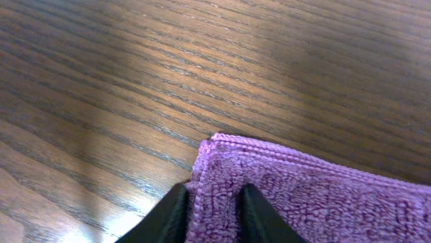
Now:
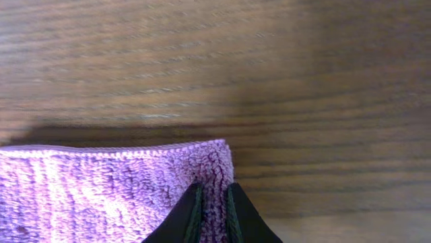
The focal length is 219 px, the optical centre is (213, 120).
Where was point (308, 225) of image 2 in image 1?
out of view
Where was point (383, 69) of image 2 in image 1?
out of view
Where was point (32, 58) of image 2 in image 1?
[302, 23]
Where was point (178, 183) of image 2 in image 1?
out of view
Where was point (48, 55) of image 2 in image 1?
[321, 27]
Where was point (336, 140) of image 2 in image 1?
out of view
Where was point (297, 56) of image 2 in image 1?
out of view
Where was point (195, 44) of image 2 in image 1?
out of view
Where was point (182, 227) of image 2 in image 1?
on the gripper
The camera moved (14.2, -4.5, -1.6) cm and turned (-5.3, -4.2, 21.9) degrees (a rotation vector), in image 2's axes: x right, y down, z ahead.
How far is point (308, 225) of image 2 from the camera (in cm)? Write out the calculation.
In image 1: out of view, so can't triangulate
Depth ≈ 10.3 cm
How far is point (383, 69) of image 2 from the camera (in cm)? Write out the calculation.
In image 1: out of view, so can't triangulate
Depth ≈ 10.5 cm
